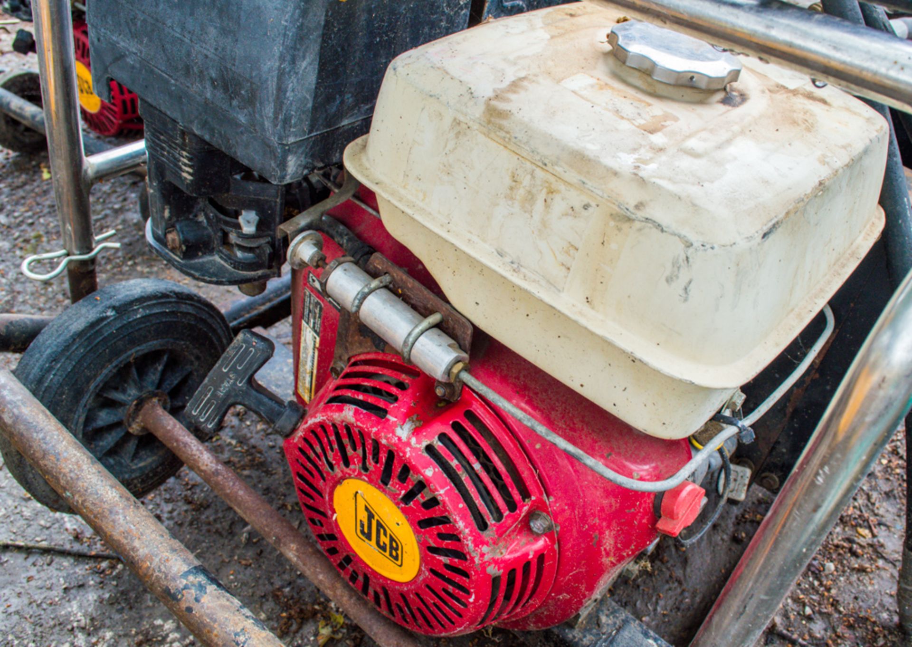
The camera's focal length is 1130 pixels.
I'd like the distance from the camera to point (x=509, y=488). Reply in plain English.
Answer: The distance from the camera to point (x=509, y=488) is 78.8 centimeters.
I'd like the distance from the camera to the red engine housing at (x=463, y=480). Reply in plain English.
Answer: The distance from the camera to the red engine housing at (x=463, y=480) is 77.6 centimeters.
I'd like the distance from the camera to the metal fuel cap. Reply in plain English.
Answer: The distance from the camera to the metal fuel cap is 74.3 centimeters.
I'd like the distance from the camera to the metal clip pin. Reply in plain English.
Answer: The distance from the camera to the metal clip pin is 104.5 centimeters.
